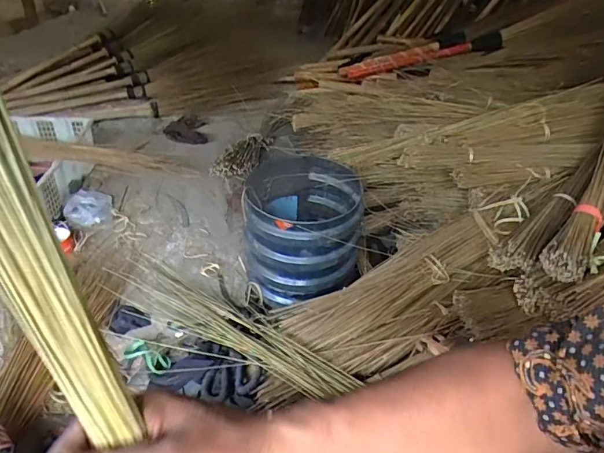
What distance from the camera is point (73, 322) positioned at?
0.251 m

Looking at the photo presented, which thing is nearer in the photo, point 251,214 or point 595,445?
point 595,445

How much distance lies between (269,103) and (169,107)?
1.317 feet

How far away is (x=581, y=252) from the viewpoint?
0.733m

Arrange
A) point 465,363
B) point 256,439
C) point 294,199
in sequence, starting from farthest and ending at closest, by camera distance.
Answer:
point 294,199 > point 465,363 > point 256,439

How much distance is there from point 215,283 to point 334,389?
0.435 m

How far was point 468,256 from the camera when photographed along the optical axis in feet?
2.877

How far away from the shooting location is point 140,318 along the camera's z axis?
3.265ft

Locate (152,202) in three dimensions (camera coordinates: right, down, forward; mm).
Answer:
(-441, -71, 1310)

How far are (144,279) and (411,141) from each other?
716mm

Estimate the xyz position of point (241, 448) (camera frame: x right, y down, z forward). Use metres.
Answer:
(-0.039, 0.142, 0.283)

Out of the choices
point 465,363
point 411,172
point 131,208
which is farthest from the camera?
point 131,208

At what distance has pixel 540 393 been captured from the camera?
310 millimetres

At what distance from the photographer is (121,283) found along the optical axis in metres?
1.063

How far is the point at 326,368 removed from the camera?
784 millimetres

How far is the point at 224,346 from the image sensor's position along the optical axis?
2.877 feet

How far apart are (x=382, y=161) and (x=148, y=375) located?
66.8 cm

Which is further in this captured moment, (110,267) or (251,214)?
(110,267)

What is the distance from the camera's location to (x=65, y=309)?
0.249m

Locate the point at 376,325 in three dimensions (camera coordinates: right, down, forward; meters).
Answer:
(0.141, 0.188, 0.842)

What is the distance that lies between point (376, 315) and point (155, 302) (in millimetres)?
513

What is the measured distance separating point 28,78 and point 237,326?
1514 millimetres

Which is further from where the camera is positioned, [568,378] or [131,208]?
[131,208]
